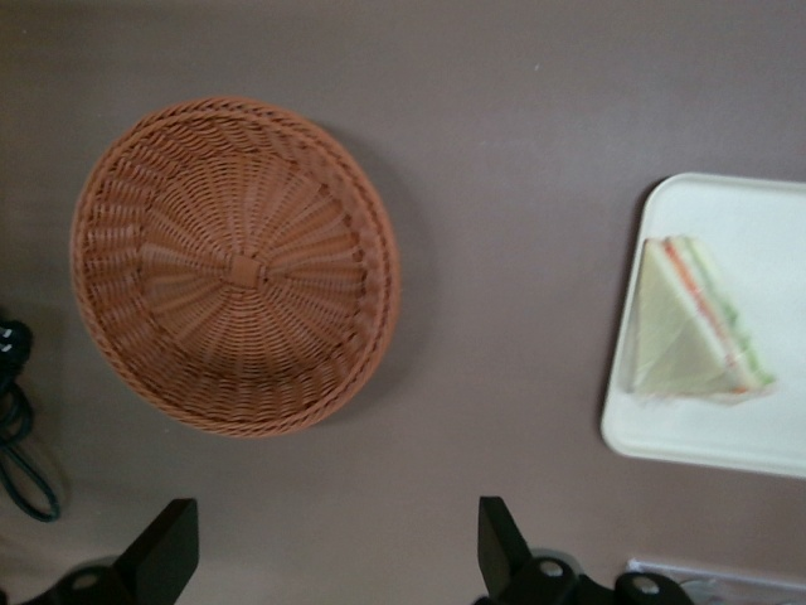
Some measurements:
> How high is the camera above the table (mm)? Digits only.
456
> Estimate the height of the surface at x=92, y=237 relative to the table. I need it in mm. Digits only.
46
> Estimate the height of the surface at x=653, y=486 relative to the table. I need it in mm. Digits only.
0
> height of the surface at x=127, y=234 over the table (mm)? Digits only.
21
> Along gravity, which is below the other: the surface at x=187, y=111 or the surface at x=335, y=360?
surface at x=335, y=360
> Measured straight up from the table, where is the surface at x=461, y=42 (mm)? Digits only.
0
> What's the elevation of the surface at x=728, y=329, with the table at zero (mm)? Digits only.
19
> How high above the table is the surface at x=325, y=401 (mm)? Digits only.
57
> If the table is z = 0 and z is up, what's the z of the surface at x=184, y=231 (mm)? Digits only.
15
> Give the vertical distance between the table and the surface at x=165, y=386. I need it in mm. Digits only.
41
